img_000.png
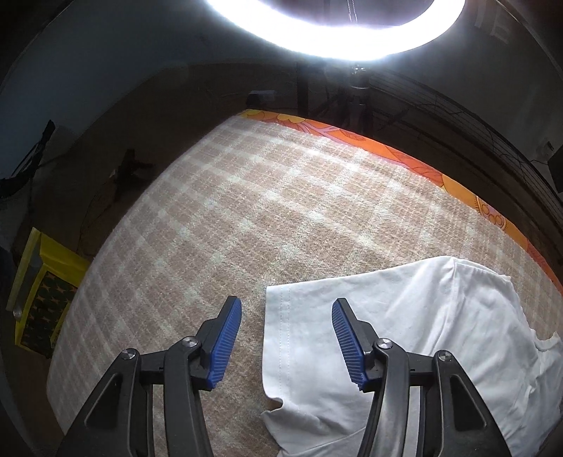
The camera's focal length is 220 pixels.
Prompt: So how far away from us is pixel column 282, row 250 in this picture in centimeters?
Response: ~17.5 cm

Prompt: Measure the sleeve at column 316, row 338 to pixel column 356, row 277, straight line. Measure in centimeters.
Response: ~5.4 cm

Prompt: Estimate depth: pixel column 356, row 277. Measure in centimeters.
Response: ~15.6 cm

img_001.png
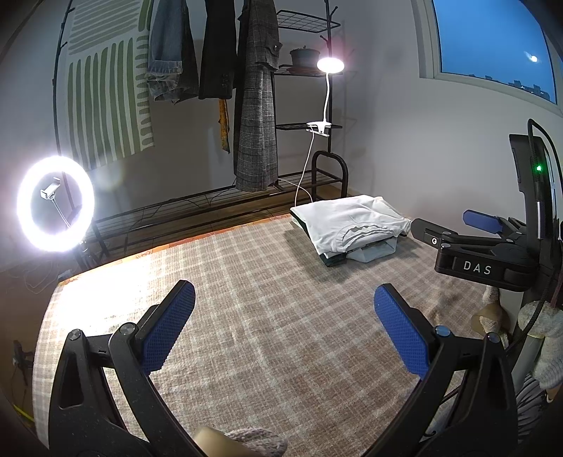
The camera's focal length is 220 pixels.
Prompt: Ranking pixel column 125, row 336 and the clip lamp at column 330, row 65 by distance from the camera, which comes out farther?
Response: the clip lamp at column 330, row 65

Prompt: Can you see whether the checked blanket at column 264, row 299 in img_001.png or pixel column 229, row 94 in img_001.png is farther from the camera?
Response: pixel column 229, row 94 in img_001.png

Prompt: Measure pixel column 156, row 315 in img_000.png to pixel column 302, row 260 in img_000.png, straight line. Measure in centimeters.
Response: ~13.8 cm

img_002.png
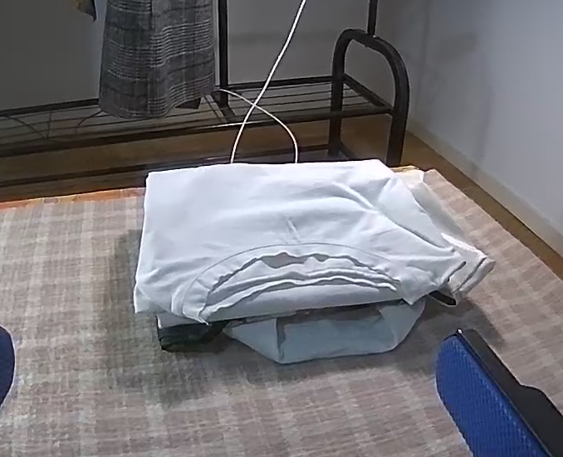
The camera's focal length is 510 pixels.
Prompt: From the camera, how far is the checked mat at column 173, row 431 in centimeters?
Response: ~32.7 cm

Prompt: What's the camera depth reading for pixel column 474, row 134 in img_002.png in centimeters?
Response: ~138.9 cm

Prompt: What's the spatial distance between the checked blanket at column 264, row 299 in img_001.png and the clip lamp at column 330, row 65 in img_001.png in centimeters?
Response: ~86.6 cm

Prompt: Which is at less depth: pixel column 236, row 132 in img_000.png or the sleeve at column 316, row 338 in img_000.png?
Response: the sleeve at column 316, row 338 in img_000.png

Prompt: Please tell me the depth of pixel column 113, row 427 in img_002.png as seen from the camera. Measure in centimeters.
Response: ~32.4 cm

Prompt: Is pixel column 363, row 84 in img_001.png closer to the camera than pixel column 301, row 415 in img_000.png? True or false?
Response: false

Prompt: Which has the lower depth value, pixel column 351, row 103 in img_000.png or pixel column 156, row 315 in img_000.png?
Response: pixel column 156, row 315 in img_000.png

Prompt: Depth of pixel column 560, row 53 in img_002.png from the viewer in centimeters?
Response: ~101.8 cm

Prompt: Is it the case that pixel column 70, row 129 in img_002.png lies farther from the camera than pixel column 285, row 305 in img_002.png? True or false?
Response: true

